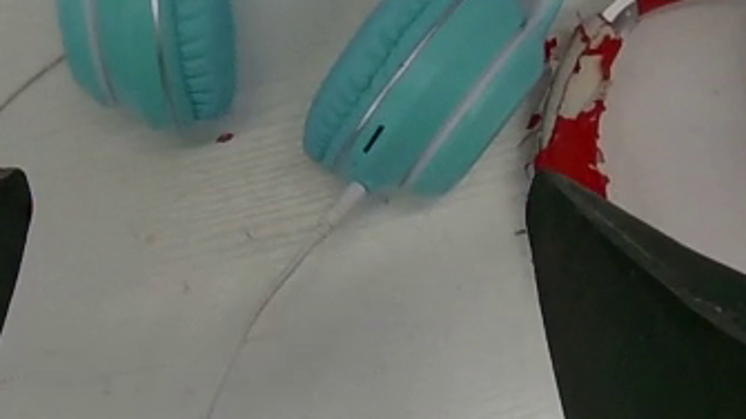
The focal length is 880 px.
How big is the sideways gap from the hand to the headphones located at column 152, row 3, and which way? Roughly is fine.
Left: 4 cm
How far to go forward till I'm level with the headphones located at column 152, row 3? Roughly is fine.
Around 11 cm
